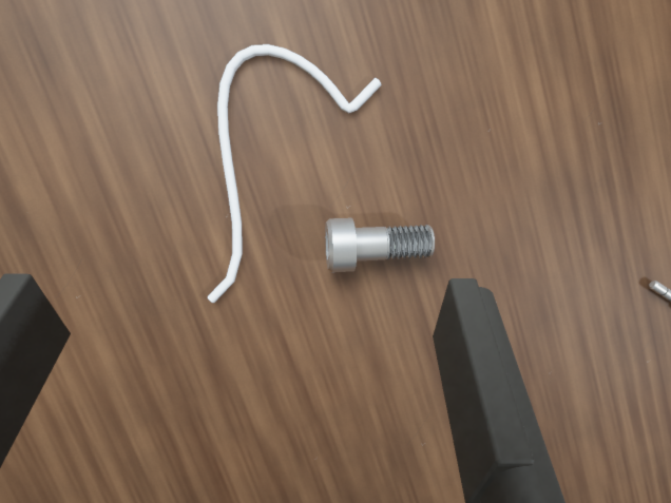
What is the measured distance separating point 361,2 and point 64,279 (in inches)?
9.20

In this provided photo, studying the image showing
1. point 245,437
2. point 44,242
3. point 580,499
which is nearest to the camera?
point 44,242

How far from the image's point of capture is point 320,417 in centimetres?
28.4

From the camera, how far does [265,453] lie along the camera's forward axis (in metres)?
0.283

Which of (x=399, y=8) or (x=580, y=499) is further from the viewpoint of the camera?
(x=580, y=499)

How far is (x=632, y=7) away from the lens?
0.267 m

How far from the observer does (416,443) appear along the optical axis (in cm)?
29.4

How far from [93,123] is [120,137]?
0.016 m

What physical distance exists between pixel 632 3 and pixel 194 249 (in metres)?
0.304

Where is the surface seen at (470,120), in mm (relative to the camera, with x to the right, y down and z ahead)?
(82, -79, 266)

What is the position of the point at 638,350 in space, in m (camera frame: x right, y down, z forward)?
(0.209, 0.068, 0.302)

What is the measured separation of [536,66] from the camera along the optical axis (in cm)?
26.5

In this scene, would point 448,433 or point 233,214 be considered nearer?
point 233,214

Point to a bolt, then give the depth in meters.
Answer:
[374, 244], 0.245 meters

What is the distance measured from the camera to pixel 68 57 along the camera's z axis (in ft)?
0.778

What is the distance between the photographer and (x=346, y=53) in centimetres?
25.2

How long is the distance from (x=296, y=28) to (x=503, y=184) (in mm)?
155

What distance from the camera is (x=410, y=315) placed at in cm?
28.0
